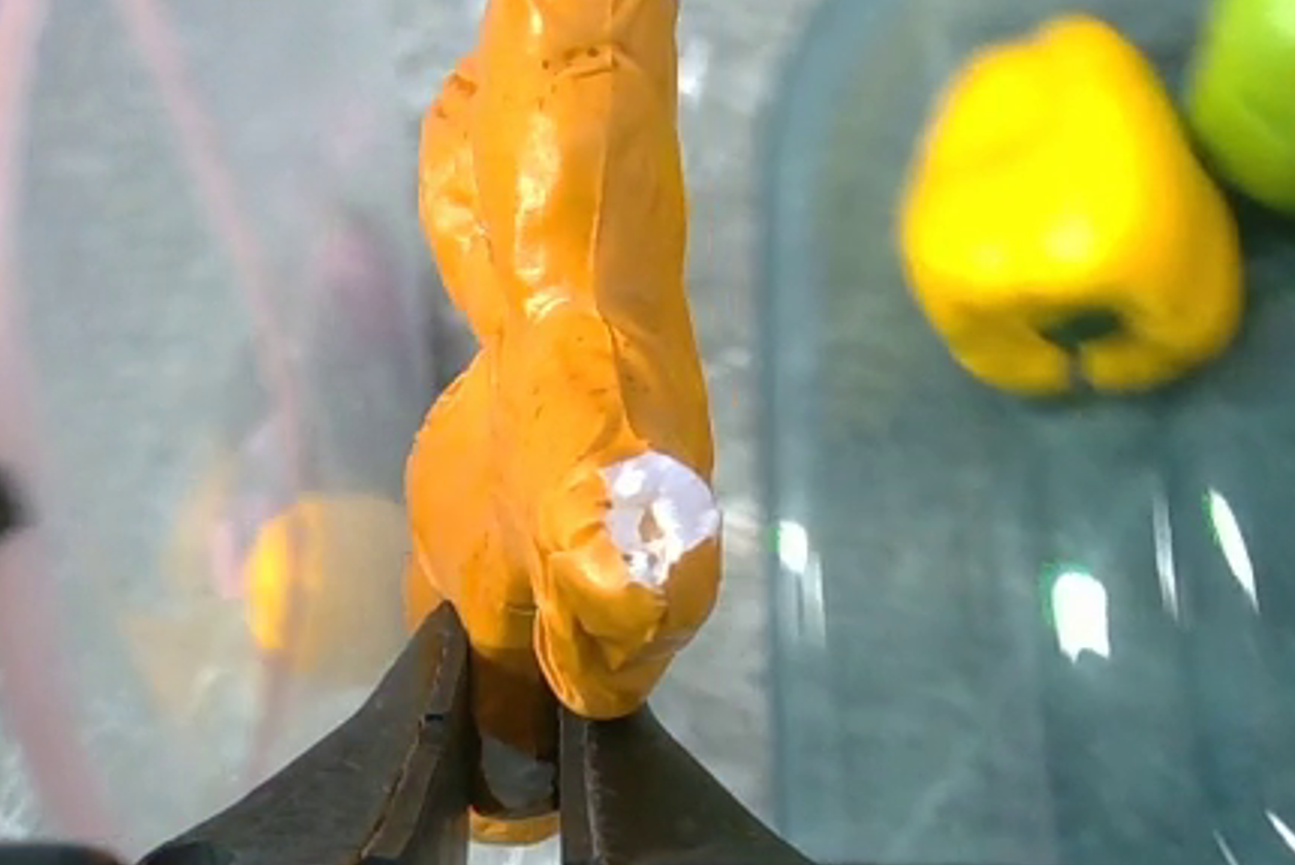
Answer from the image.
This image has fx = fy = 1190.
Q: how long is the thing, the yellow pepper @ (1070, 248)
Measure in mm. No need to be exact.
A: 97 millimetres
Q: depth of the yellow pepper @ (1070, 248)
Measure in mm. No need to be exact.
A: 268 millimetres
